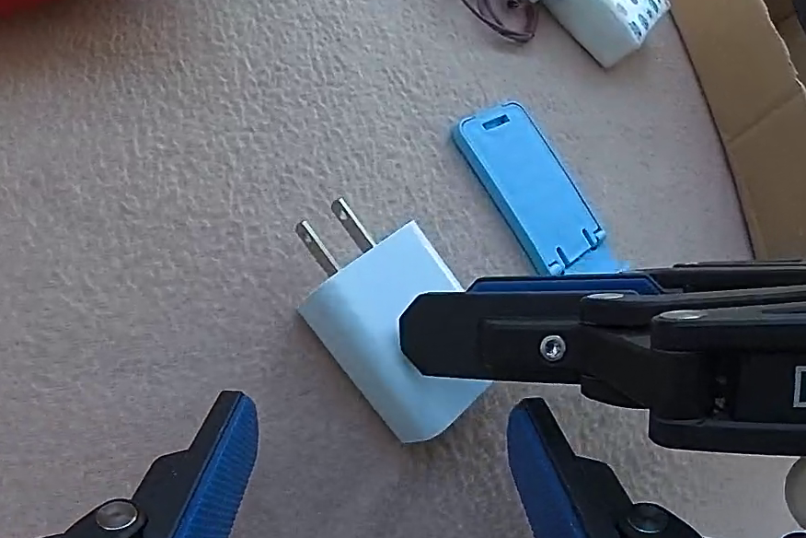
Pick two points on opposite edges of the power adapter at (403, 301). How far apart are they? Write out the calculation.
Physical size ≈ 3.7 cm
Edges: (333, 356), (447, 268)
Apparent size = √((447 − 333)² + (356 − 268)²) = 144 px
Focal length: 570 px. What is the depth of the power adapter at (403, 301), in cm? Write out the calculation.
Distance = focal length × physical size ÷ apparent size = 570 × 3.7 ÷ 144 = 14.6 cm
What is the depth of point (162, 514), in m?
0.077
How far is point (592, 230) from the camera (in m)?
0.201
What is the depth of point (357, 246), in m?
0.167
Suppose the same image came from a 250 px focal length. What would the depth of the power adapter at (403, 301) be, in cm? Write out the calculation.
Distance = focal length × physical size ÷ apparent size = 250 × 3.7 ÷ 144 = 6.4 cm
